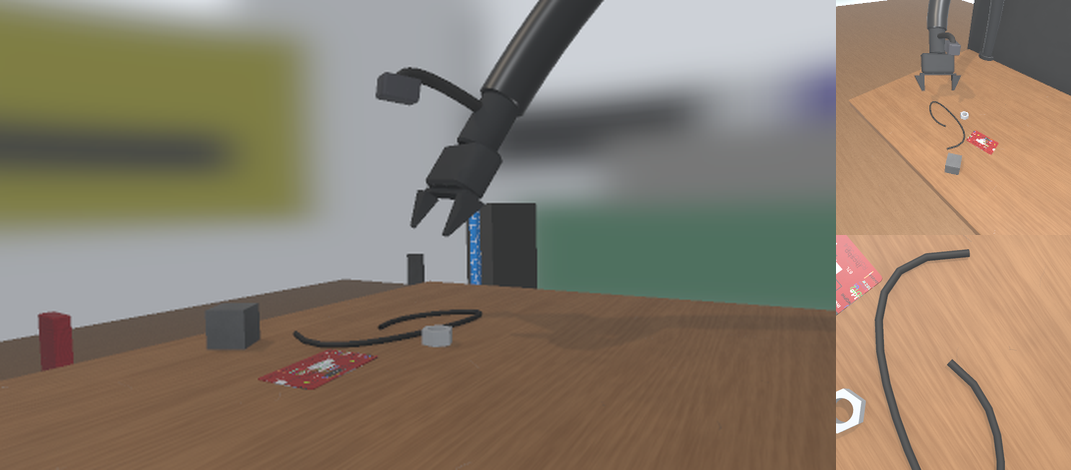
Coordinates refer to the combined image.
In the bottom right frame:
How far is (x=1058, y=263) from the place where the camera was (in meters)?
0.247

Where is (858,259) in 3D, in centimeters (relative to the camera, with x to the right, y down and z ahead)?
(-7.1, -7.0, 24.0)

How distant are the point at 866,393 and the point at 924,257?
0.109 meters

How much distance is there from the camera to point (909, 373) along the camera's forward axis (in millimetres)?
231

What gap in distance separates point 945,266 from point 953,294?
2.3 centimetres

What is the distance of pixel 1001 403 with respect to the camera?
0.758 feet

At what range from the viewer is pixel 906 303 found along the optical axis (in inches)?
9.36

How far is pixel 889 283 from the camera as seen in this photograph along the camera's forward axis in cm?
23.3

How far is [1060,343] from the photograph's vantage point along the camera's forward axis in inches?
9.41

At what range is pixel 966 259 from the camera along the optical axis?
0.244 meters

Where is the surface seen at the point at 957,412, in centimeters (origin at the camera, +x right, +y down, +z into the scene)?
(0.3, 4.4, 22.9)

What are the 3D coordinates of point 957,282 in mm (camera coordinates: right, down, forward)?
(3, -54, 242)

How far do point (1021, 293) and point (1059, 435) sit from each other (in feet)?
0.365

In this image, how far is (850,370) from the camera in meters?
0.230

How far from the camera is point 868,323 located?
0.770 feet
